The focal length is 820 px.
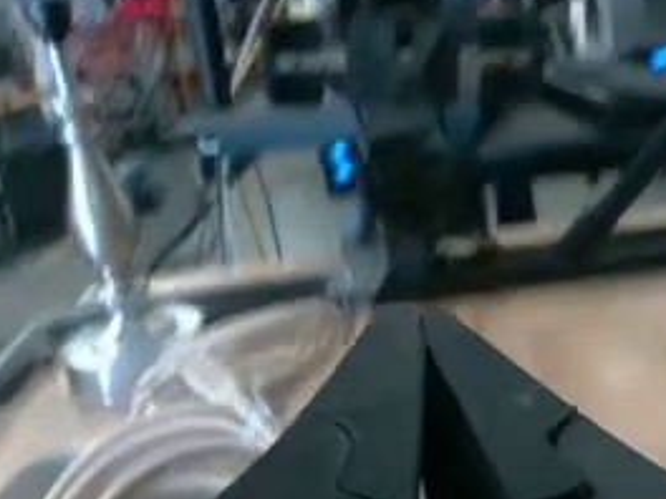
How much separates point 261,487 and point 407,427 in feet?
0.05

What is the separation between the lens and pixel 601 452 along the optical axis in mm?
67

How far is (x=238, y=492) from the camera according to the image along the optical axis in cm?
6.3

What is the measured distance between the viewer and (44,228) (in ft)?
16.19

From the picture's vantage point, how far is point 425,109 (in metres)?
0.54

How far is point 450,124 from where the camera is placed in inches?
21.93

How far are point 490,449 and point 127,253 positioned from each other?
0.65m

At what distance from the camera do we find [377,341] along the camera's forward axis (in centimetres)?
9.5

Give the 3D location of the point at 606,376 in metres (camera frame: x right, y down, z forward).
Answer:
(0.206, 0.095, 0.619)

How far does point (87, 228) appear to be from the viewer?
2.247ft

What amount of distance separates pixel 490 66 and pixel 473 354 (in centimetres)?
52.1

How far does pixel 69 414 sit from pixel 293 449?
0.69 m

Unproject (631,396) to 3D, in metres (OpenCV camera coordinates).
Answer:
(0.214, 0.105, 0.588)

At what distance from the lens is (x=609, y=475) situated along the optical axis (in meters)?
0.06

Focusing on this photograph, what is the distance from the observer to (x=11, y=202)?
482.6 cm

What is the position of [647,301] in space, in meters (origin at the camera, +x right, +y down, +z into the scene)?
(0.282, 0.046, 0.733)
